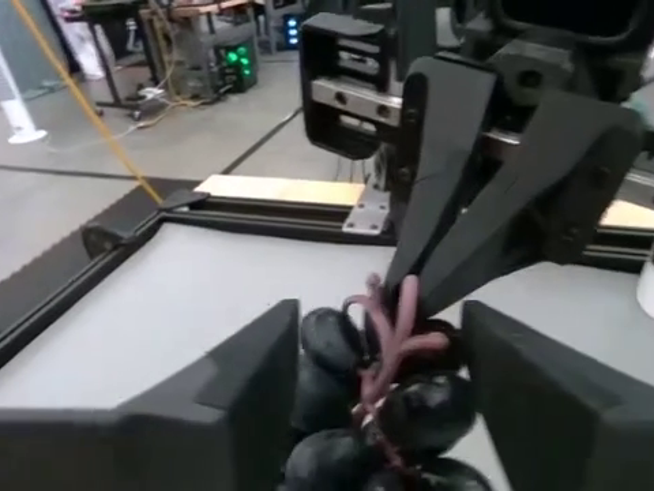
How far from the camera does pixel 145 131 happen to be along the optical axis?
150.60 inches

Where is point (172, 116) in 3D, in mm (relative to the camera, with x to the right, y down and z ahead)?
(-1436, -1196, 4142)

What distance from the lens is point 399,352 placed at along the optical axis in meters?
0.106

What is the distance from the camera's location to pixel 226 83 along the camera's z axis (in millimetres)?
4589

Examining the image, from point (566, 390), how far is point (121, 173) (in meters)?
3.417

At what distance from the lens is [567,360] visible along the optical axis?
7.1 centimetres

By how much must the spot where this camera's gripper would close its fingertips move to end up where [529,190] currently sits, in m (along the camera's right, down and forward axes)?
(0.043, -0.036, 0.013)

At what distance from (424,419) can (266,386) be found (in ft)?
0.134

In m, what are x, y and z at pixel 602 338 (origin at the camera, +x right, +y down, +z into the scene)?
(0.261, 0.088, 0.406)

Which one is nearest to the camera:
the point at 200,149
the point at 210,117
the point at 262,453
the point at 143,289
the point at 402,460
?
the point at 262,453

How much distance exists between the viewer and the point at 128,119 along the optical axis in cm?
417.1

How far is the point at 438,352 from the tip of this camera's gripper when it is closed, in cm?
1.5

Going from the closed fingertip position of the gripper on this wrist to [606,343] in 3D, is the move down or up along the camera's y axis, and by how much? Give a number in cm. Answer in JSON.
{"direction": "down", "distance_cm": 7.1}

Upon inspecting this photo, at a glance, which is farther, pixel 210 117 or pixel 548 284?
pixel 210 117

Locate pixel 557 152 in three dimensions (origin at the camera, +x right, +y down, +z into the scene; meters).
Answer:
(0.065, -0.026, 0.123)

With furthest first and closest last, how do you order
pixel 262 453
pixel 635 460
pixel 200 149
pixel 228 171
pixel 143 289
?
pixel 200 149 > pixel 228 171 > pixel 143 289 > pixel 262 453 > pixel 635 460

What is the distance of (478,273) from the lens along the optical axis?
12.2 centimetres

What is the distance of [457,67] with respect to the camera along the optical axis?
0.140m

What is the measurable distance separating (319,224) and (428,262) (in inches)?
19.39

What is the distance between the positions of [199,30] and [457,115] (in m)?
4.970

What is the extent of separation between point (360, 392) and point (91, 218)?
281.5cm

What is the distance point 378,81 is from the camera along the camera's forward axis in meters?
0.179

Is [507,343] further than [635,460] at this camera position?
Yes

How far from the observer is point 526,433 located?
0.075 m

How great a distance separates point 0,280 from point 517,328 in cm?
258.7

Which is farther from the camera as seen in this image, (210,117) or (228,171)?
(210,117)

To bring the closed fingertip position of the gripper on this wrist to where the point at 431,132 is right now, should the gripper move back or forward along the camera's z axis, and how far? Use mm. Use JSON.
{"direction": "forward", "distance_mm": 28}
